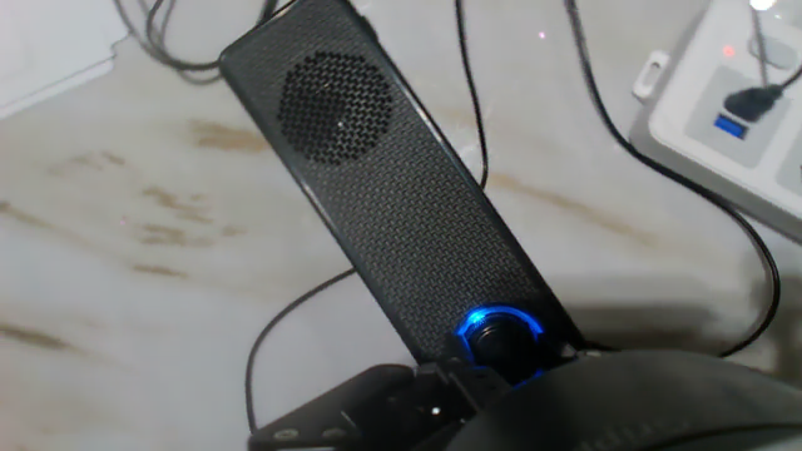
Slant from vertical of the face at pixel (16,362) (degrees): 90
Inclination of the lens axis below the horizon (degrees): 84
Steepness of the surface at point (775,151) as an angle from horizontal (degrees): 1
